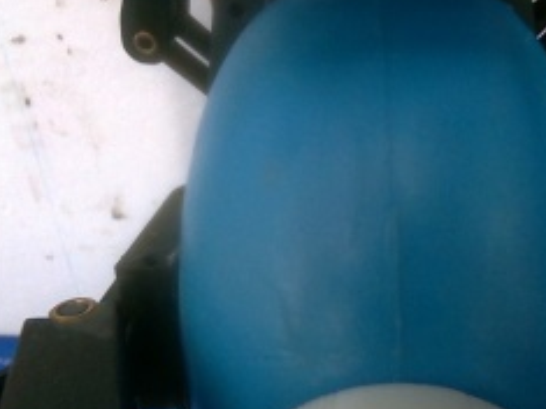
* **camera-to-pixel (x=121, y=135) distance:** 0.270 metres
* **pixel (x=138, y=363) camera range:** 0.080 metres
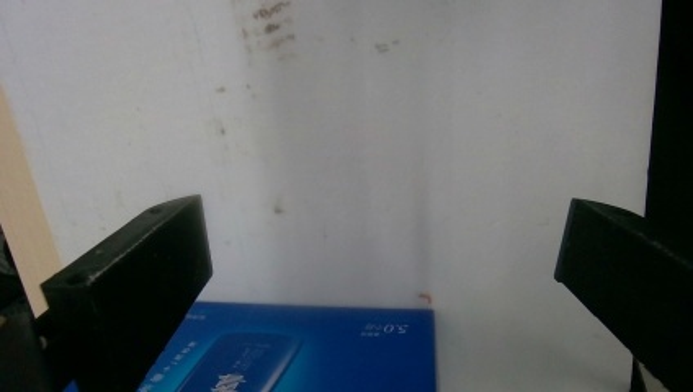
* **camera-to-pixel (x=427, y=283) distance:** 0.270 metres
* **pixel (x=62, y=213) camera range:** 0.333 metres
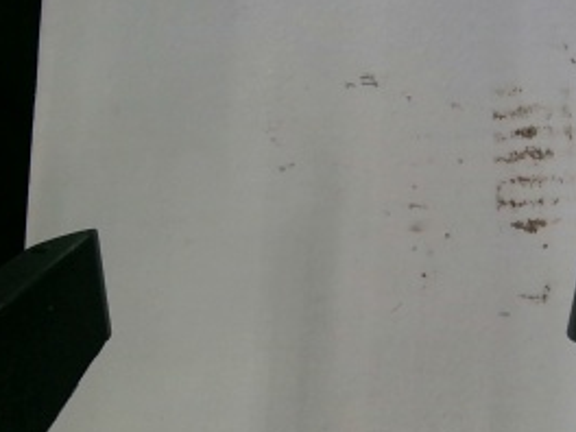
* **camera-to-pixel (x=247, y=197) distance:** 0.224 metres
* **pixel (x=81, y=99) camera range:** 0.229 metres
